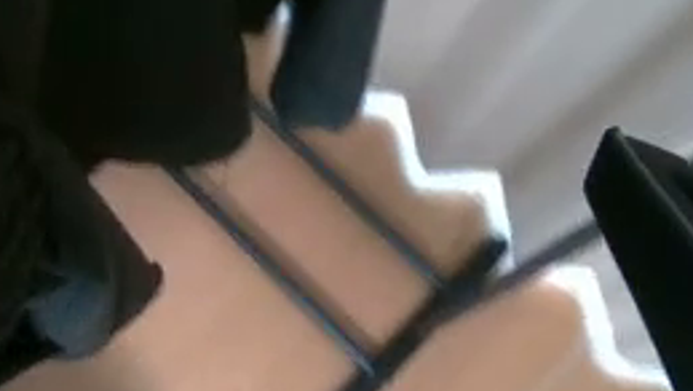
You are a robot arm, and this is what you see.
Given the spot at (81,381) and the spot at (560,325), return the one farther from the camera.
Farther: the spot at (560,325)

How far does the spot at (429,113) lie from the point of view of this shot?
1.33 m, roughly.

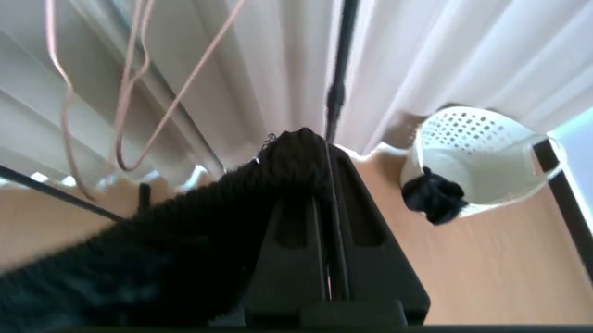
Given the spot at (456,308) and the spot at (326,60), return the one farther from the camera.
Farther: the spot at (456,308)

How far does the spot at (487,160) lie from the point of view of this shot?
1.23 m, roughly.

